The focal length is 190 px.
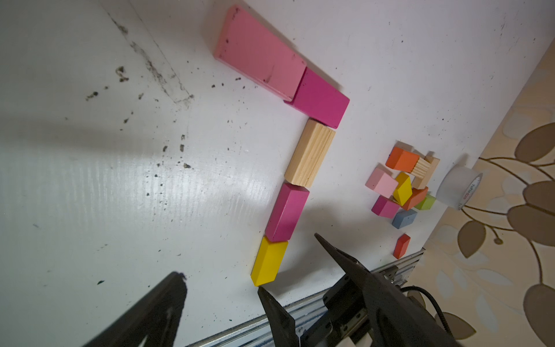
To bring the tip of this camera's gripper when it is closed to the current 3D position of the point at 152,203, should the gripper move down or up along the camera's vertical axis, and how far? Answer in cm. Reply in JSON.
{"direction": "up", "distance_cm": 3.0}

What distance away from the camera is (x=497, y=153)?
1.831ft

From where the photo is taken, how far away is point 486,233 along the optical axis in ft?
1.854

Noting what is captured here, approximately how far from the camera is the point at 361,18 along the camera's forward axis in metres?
0.169

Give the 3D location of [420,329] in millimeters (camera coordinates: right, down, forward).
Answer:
(46, 47, 62)

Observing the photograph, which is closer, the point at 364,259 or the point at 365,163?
the point at 365,163

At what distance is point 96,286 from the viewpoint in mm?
147

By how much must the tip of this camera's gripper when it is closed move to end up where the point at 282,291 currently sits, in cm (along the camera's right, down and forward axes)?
(0.8, 11.6, 19.5)

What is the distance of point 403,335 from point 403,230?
18.76 inches

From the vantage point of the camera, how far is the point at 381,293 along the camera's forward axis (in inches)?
3.23

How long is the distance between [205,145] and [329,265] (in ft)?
0.963

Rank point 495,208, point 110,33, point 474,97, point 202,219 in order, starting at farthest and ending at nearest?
point 495,208
point 474,97
point 202,219
point 110,33

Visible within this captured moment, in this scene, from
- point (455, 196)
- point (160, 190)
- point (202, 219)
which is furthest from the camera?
point (455, 196)

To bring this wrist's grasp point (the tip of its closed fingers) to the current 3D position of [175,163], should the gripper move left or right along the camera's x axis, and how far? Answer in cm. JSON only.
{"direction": "left", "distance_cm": 7.3}

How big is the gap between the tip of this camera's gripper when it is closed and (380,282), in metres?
0.047

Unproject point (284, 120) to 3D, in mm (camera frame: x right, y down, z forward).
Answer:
(7, -43, 172)

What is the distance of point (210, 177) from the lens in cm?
15.8

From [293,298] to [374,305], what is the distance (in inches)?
10.60

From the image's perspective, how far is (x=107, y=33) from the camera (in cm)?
9.8

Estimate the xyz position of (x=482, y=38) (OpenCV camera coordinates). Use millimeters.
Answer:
(304, -187, 286)

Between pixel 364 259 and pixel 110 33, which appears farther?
pixel 364 259

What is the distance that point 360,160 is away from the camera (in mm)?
256

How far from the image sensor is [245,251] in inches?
8.42

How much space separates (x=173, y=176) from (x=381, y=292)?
0.142 m

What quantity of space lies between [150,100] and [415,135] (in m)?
0.349

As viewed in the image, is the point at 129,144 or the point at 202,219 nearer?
the point at 129,144

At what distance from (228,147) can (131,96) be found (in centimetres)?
6.6
